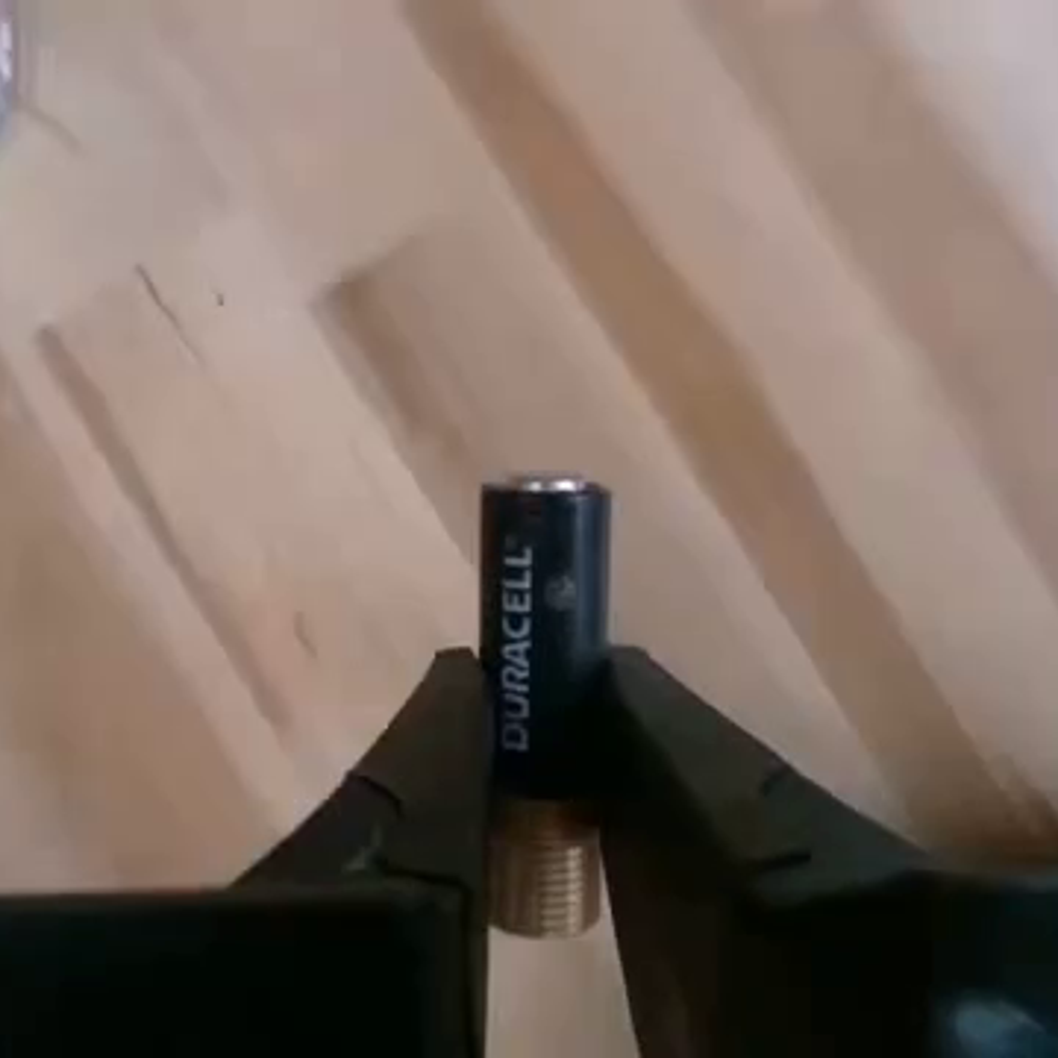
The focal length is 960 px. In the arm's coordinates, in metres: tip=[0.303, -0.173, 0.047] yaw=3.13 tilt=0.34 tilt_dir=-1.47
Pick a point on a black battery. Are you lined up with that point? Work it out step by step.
Black battery: at (530, 615)
Where the gripper would land: (519, 628)
Gap right in the image ≈ -0.002 m
Gap up in the image ≈ 0.011 m
Image right, in the arm's axes = (cos(yaw), sin(yaw)) = (cos(3.13), sin(3.13)) = (-1.000, 0.012)
Image up, in the arm's axes = (-sin(yaw), cos(yaw)) = (-0.012, -1.000)
Move = gap right × image right + gap up × image up = -0.002 × (-1.000, 0.012) + 0.011 × (-0.012, -1.000) = (0.002, -0.011) m
Goal = tip + move = (0.303, -0.173) + (0.002, -0.011) = (0.305, -0.184) m
Length of the move = √(0.002² + (-0.011)²) = 0.011 m
Lined up (within 0.02 m)? 0.011 < 0.02, so yes
